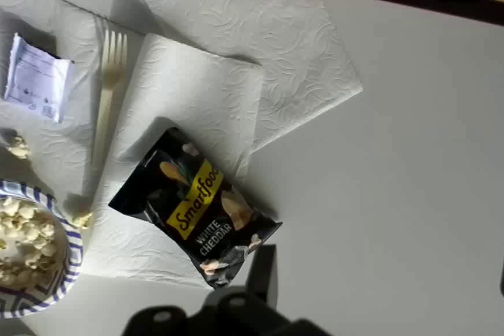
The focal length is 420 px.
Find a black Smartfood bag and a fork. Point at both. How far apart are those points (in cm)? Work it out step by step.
Black Smartfood bag: pixel (200, 208), depth ~ 47.3 cm
Fork: pixel (108, 81), depth ~ 46.9 cm
Gap in the image plane ~ 17.3 cm
Depth gap = 47.3 - 46.9 = 0.4 cm
Straight-line distance = sqrt(gap in the image plane**2 + depth gap**2) = sqrt(17.3**2 + 0.4**2) = 17.3 cm
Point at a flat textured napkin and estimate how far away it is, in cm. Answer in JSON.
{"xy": [300, 55], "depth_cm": 51.6}
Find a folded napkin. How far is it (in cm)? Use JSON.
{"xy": [194, 86], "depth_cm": 49.4}
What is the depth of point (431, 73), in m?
0.555
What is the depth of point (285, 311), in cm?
56.9
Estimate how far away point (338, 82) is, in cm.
53.3
